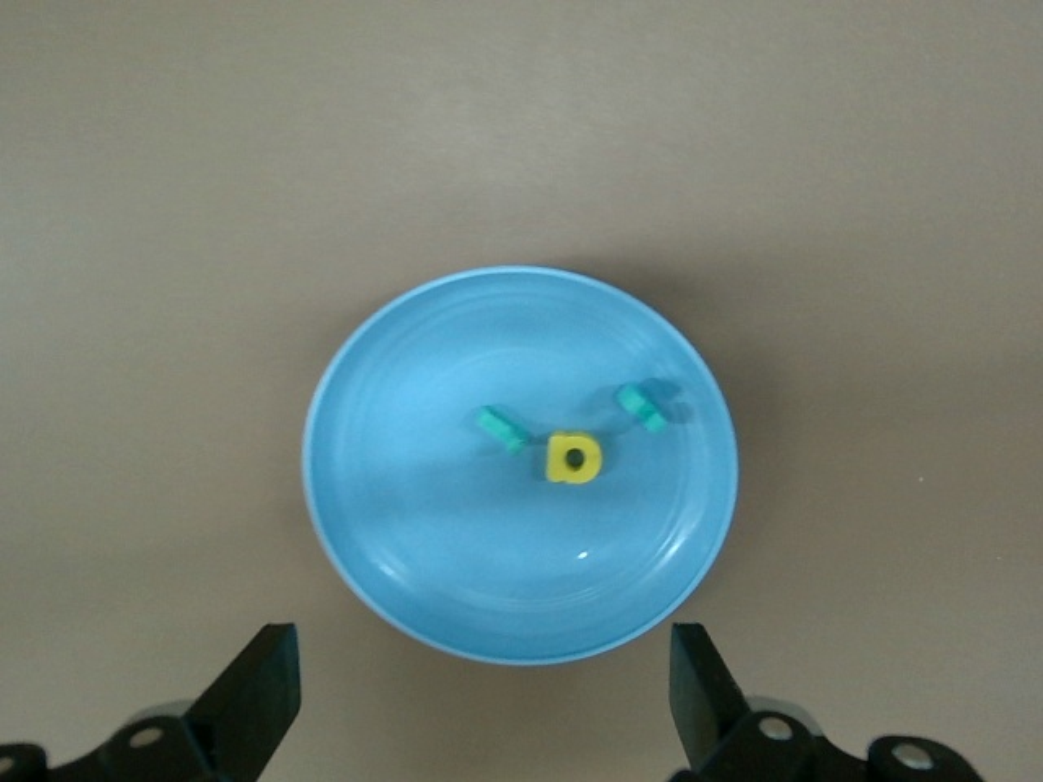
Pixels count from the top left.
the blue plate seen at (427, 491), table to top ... 2.3 centimeters
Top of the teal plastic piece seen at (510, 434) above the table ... 1.5 centimeters
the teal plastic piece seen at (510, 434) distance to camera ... 29.5 centimeters
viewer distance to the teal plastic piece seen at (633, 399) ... 28.2 centimeters
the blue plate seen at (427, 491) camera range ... 31.2 centimeters
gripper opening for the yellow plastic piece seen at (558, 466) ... 2.5 centimeters
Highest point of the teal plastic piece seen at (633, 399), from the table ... 1.8 centimeters
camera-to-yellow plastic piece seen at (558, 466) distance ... 29.8 centimeters
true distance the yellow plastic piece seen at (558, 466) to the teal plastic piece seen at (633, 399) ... 4.8 centimeters
